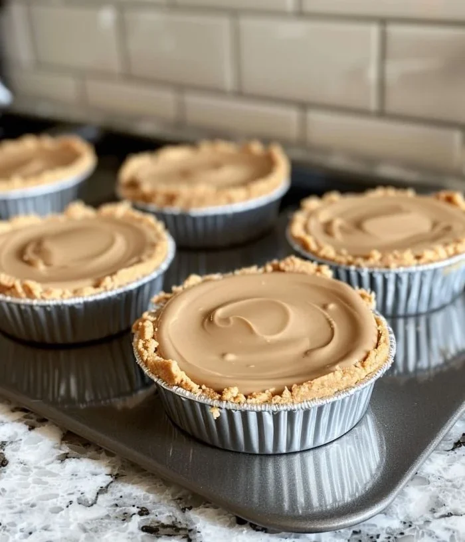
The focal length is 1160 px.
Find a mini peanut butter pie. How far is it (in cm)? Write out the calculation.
Position in the image: (262, 342)
Edge pixels: (135, 348), (392, 340)
Apparent size = √((392 - 135)² + (348 - 340)²) = 257 px
True size ≈ 12.4 cm
Depth = focal length · true size / apparent size = 1160 · 12.4 / 257 = 56.0 cm
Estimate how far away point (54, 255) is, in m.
0.661
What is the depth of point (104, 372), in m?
0.618
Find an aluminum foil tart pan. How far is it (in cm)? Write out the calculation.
Position in the image: (270, 417)
Edge pixels: (172, 419), (365, 409)
Apparent size = √((365 - 172)² + (419 - 409)²) = 193 px
True size ≈ 8.9 cm
Depth = focal length · true size / apparent size = 1160 · 8.9 / 193 = 53.5 cm
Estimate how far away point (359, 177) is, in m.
0.794
